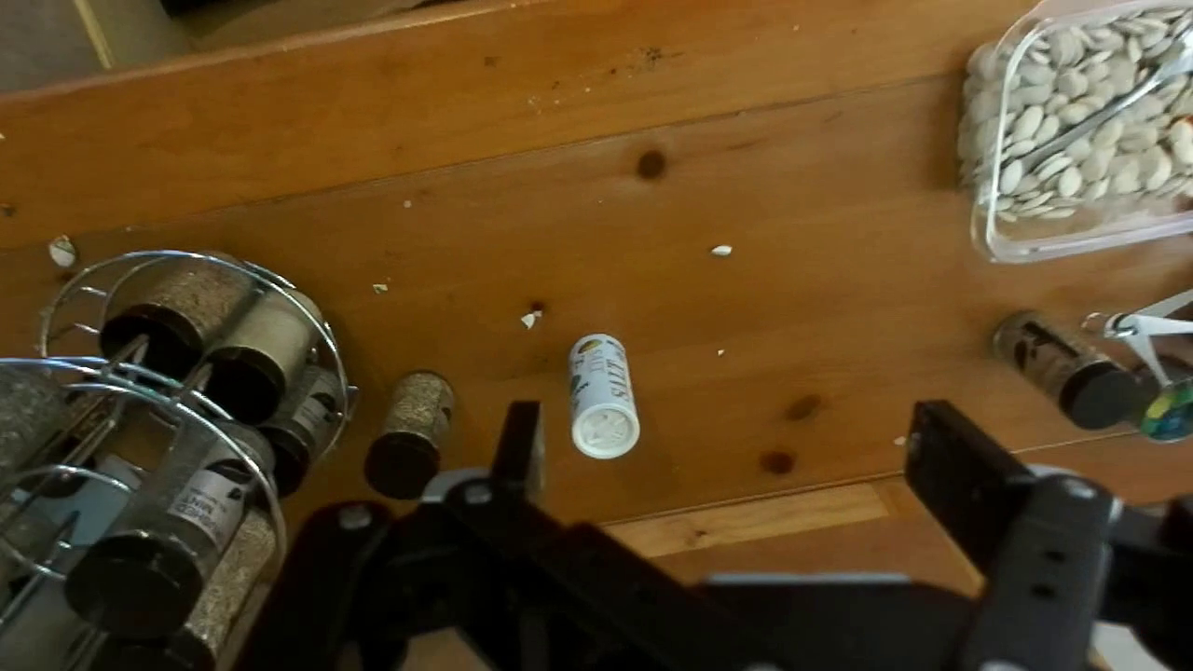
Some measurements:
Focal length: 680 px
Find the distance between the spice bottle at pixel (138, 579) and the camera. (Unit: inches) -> Depth: 9.9 inches.
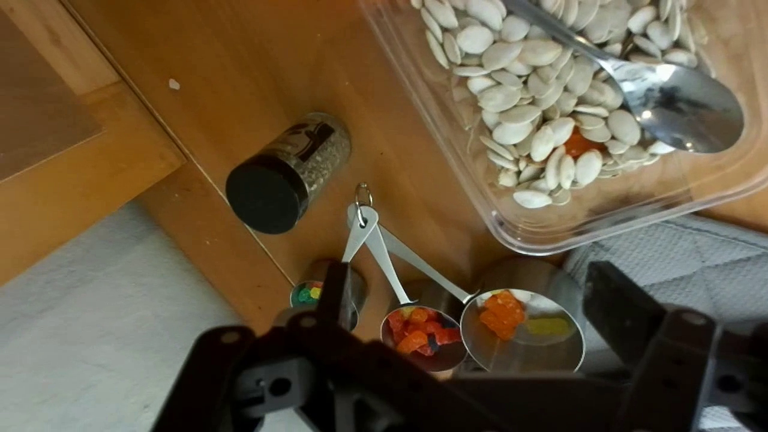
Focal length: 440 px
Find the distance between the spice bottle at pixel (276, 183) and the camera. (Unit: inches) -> Depth: 9.2 inches.
